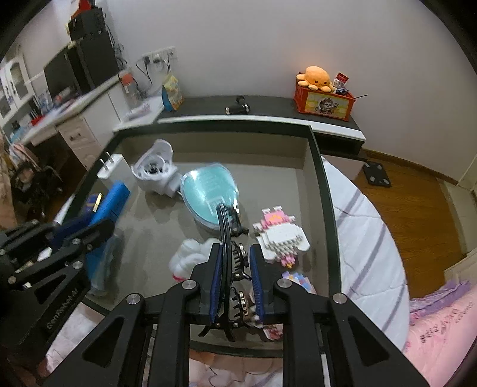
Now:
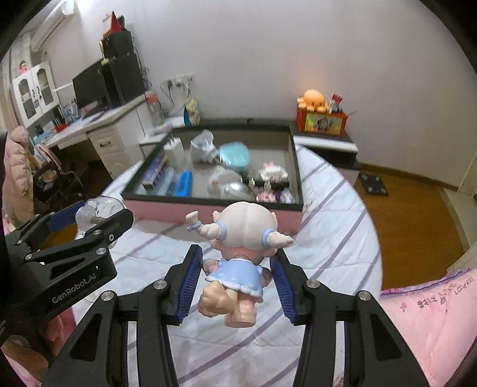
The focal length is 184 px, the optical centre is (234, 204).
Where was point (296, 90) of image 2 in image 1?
[294, 65]
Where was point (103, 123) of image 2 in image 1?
[69, 115]
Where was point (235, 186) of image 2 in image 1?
hidden
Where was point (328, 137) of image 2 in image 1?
[332, 121]
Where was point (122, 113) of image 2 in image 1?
[89, 102]
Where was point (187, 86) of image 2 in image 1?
[167, 62]
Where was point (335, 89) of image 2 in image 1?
[340, 68]
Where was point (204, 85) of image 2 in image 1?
[186, 59]
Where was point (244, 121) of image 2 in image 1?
[233, 100]
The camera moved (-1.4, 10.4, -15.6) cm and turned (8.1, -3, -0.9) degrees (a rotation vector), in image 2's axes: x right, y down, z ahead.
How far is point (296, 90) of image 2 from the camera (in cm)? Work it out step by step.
Match in image 1: (294, 65)
Lens distortion: too large to triangulate
Estimated depth ≈ 106.1 cm
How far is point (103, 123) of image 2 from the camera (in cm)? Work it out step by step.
Match in image 1: (69, 115)
Lens distortion: too large to triangulate
Estimated depth ≈ 84.7 cm
